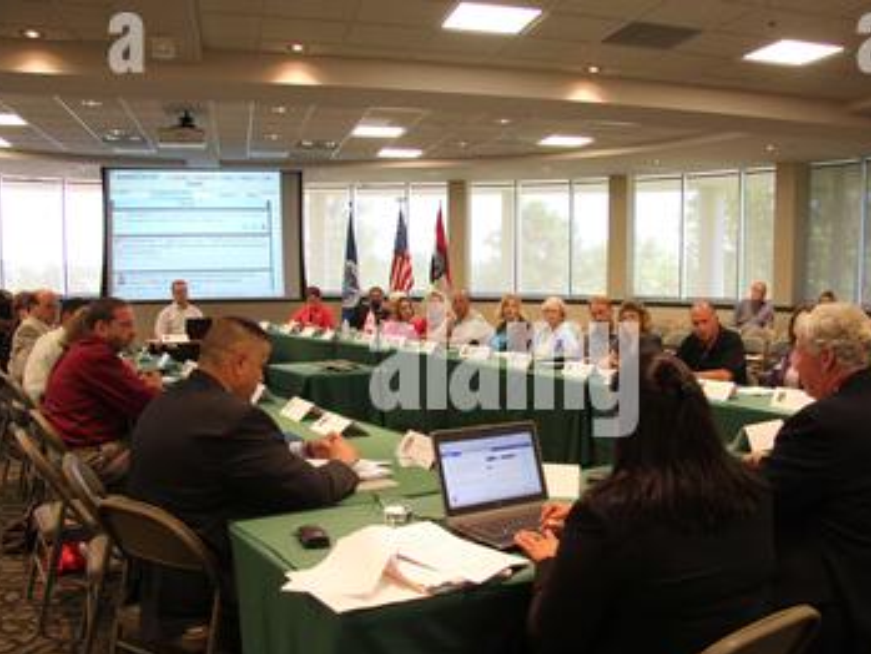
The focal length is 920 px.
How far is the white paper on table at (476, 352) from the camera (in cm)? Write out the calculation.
Edges: (457, 350), (492, 352)
True size: about 28.5 cm
Size in pixels = sqrt((492 - 457)^2 + (352 - 350)^2) = 35 px
Distance = focal length * true size / size in pixels = 920 * 28.5 / 35 = 749.1 cm
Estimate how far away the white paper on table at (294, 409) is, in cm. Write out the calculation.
Edges: (278, 413), (313, 403)
True size: about 16.7 cm
Size in pixels = sqrt((313 - 278)^2 + (413 - 403)^2) = 36 px
Distance = focal length * true size / size in pixels = 920 * 16.7 / 36 = 426.8 cm
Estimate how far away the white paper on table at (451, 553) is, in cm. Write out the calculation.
Edges: (395, 561), (527, 562)
True size: about 30.3 cm
Size in pixels = sqrt((527 - 395)^2 + (562 - 561)^2) = 132 px
Distance = focal length * true size / size in pixels = 920 * 30.3 / 132 = 211.2 cm
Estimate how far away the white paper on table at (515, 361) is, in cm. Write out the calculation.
Edges: (495, 354), (531, 356)
True size: about 26.6 cm
Size in pixels = sqrt((531 - 495)^2 + (356 - 354)^2) = 36 px
Distance = focal length * true size / size in pixels = 920 * 26.6 / 36 = 679.8 cm
